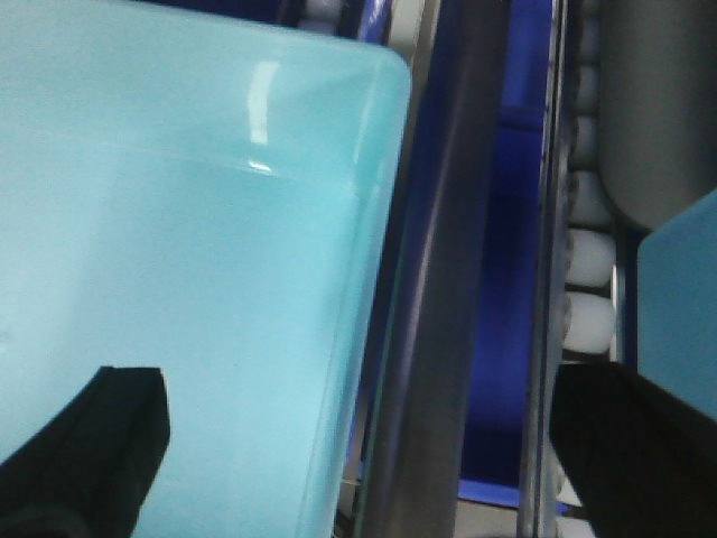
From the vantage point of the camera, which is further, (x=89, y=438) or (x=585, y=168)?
(x=585, y=168)

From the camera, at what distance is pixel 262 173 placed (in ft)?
0.909

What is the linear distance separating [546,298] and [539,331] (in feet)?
0.058

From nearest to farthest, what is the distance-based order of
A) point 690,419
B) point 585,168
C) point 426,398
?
point 690,419 < point 426,398 < point 585,168

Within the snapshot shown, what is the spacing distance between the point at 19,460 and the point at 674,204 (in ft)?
0.995

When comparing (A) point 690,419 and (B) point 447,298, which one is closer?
(A) point 690,419

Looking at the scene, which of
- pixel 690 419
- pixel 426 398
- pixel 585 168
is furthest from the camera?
pixel 585 168

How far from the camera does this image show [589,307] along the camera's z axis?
28.2 centimetres

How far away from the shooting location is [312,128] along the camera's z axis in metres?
0.249

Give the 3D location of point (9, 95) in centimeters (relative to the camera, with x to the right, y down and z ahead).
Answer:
(-15.9, -7.1, 25.3)

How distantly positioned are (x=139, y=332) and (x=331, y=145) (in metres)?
0.125

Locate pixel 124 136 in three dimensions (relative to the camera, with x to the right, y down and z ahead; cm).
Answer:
(-11.4, -5.6, 27.1)

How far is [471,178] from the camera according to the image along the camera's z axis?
273mm

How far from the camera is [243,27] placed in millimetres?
205

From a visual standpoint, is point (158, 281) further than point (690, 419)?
Yes

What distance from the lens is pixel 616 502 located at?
8.6cm

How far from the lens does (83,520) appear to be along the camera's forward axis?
0.072m

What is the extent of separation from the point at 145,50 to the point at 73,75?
1.60 inches

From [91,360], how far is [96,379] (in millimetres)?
177

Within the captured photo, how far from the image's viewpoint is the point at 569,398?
102mm

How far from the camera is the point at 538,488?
267 mm

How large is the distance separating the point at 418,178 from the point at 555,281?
0.092 metres

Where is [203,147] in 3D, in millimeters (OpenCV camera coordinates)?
(-75, -51, 270)
